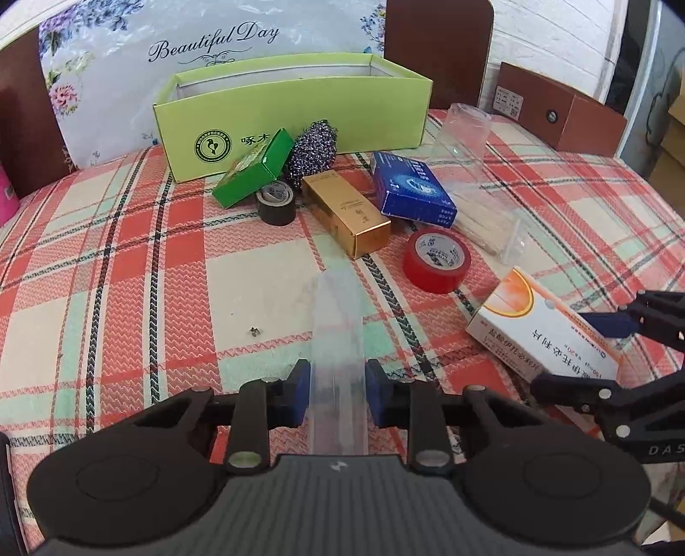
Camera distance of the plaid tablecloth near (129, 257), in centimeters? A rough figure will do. Approx. 22 cm
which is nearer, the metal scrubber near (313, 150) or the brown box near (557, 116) The metal scrubber
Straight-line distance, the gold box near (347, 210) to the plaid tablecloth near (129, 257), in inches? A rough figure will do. Approx. 7 in
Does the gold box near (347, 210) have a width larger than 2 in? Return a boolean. False
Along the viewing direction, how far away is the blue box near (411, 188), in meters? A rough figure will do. Approx. 0.22 m
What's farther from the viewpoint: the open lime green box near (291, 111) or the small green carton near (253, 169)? The open lime green box
